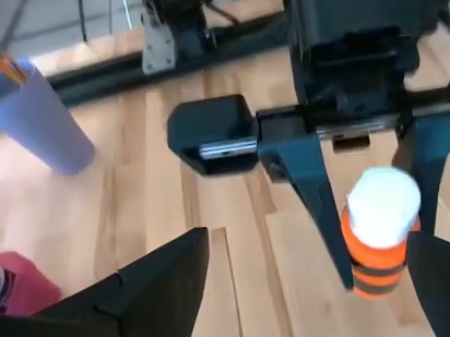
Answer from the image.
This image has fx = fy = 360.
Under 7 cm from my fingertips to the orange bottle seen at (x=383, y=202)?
yes
